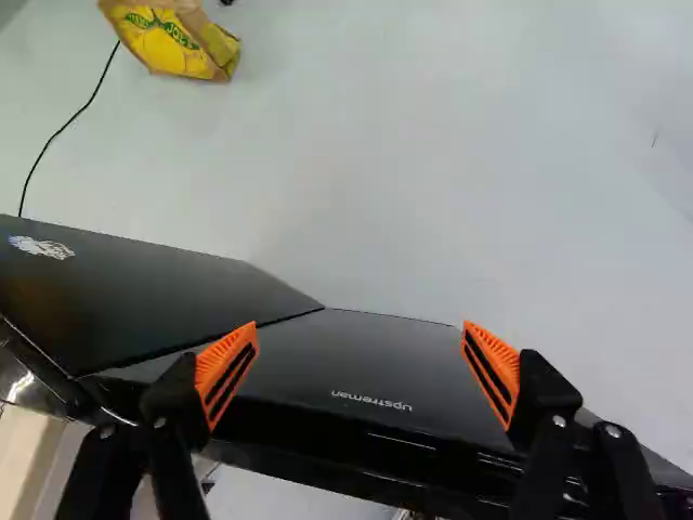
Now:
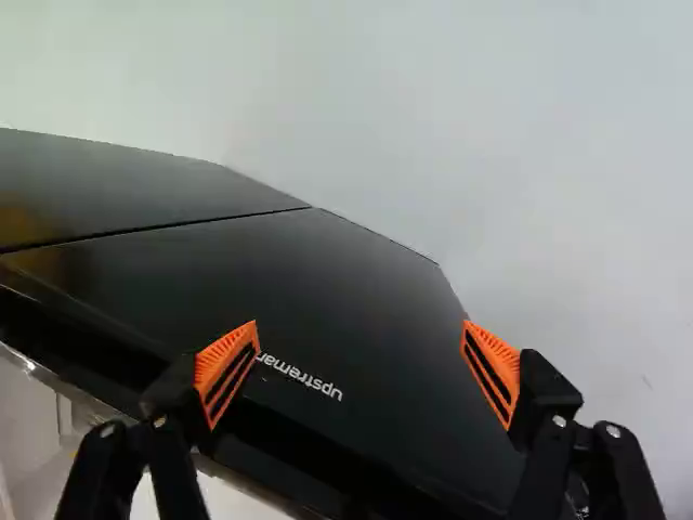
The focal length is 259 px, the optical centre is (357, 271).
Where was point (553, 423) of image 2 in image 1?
on the gripper
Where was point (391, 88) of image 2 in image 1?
[400, 220]
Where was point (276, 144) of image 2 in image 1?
[300, 252]
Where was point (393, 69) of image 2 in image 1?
[402, 208]
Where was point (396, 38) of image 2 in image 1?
[405, 187]
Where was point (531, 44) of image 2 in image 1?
[508, 200]
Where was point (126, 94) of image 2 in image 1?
[181, 200]
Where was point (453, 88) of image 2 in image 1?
[449, 225]
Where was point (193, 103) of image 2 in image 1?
[236, 214]
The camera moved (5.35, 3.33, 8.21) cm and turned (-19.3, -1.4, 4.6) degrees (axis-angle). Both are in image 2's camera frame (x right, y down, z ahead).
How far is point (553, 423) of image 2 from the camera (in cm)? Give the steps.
Match in image 1: it moves with the camera, so can't triangulate
Depth ~ 10.3 cm
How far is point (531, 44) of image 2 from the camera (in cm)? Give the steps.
Match in image 1: (508, 200)
Lens distortion: too large to triangulate
Depth ~ 68.9 cm
